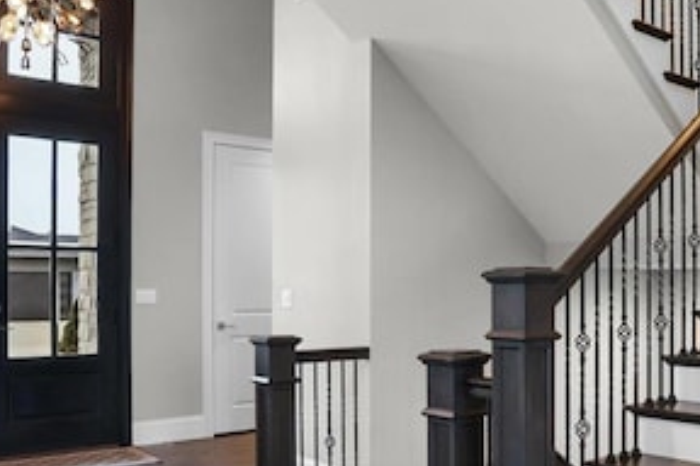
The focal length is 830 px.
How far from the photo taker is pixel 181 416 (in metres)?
6.74

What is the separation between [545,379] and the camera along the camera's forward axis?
8.72 ft

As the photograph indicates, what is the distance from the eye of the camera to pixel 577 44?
3.73 meters

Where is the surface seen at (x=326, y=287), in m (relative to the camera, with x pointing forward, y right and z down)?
(4.88, -0.12, 0.32)

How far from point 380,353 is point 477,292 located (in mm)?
846

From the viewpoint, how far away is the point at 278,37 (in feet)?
17.8

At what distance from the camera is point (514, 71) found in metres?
4.11

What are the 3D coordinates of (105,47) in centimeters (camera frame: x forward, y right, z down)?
(674, -181, -139)

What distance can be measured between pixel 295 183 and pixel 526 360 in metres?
2.85

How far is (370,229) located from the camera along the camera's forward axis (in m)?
4.55

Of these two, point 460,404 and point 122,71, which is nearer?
point 460,404

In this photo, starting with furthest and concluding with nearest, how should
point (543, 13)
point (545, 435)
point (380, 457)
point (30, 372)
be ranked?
point (30, 372)
point (380, 457)
point (543, 13)
point (545, 435)

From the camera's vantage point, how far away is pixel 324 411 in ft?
16.7

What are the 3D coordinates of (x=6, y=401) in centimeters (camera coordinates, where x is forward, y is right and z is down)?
(615, -237, 120)

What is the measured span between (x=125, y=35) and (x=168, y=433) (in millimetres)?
3086

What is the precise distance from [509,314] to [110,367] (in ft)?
15.1

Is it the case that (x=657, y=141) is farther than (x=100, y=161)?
No

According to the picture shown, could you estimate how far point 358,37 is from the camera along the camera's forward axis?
4.64 meters

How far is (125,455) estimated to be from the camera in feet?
19.9

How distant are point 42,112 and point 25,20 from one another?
1570mm

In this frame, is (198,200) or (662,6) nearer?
(662,6)

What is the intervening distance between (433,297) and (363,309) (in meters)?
0.48

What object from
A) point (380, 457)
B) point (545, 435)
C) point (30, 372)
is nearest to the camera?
point (545, 435)
